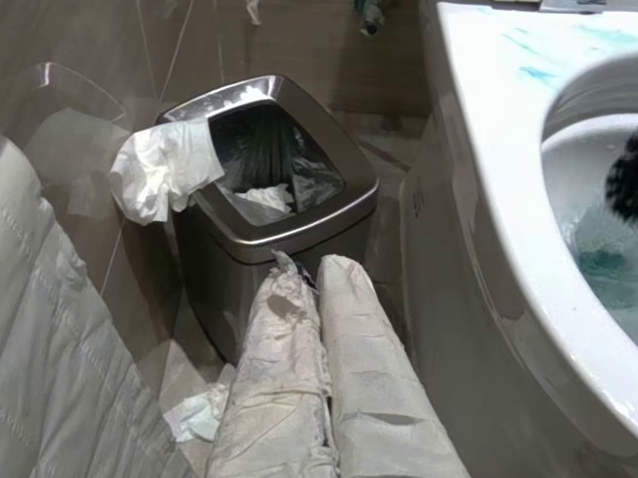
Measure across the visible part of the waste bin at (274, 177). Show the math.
Physical span: about 22.1 cm
Edge pixels: (179, 254), (339, 126)
Span in pixels = sqrt((339 - 179)^2 + (254 - 126)^2) = 205 px
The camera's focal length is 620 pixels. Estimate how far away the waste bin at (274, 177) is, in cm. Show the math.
Depth = focal length * physical span / span in pixels = 620 * 22.1 / 205 = 66.8 cm
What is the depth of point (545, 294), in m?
0.40
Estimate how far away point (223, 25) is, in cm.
99.8
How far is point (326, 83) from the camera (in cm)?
106.2
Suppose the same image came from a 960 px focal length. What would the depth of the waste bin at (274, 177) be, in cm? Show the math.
Depth = focal length * physical span / span in pixels = 960 * 22.1 / 205 = 103.5 cm
